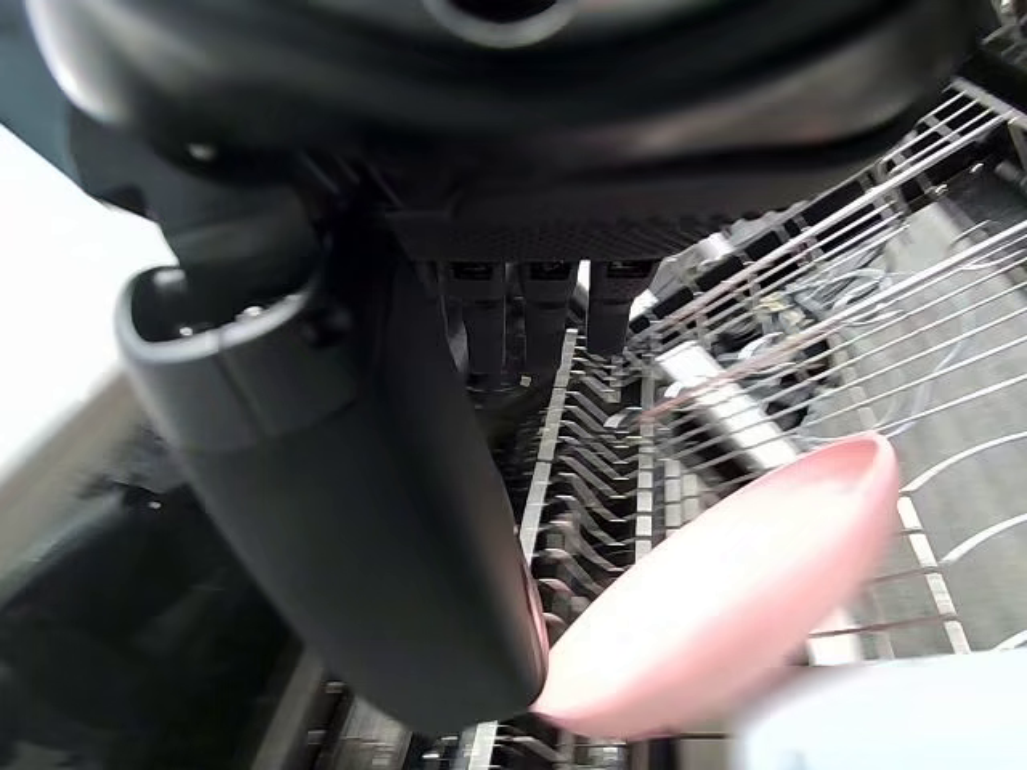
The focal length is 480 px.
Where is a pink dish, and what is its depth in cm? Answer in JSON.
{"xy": [697, 629], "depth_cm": 17.4}
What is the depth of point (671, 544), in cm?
30.9
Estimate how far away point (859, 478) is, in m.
0.213
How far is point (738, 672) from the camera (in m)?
0.168
